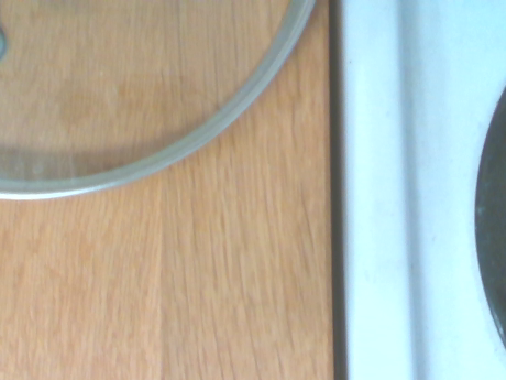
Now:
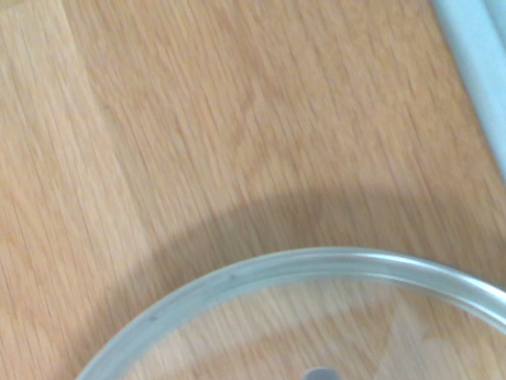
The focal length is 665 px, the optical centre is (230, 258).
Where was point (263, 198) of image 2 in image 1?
out of view
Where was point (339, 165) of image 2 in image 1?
out of view
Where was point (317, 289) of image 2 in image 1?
out of view
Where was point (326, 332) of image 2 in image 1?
out of view
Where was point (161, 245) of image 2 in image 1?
out of view
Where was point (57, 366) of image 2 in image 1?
out of view
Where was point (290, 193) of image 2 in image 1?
out of view
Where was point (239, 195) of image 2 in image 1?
out of view
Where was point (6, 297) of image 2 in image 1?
out of view
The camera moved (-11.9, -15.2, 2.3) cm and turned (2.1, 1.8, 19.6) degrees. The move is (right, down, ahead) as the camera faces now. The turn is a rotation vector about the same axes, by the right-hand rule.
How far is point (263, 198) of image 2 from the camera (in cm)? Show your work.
In image 1: out of view, so can't triangulate
Depth by eye ≈ 19.4 cm
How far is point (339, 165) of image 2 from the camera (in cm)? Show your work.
In image 1: out of view, so can't triangulate
Depth by eye ≈ 19.5 cm
